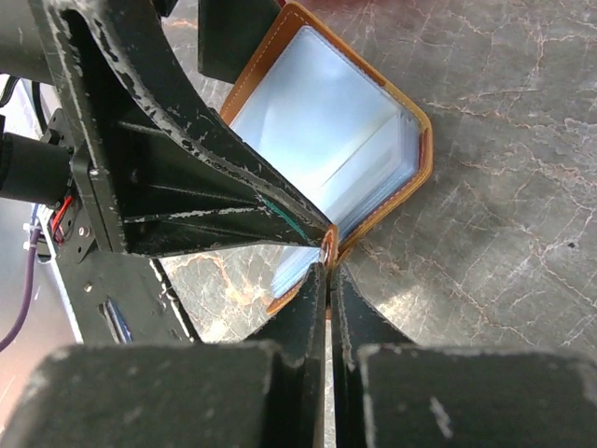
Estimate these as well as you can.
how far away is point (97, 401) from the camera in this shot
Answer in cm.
About 3.3 cm.
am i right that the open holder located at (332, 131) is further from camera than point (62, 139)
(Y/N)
N.
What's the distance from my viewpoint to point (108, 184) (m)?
0.121 m or so.
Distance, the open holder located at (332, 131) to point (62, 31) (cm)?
About 13.6 cm apart.
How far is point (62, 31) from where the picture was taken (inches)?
3.4 in, roughly.
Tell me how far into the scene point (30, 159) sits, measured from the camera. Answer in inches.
15.7 in, roughly.
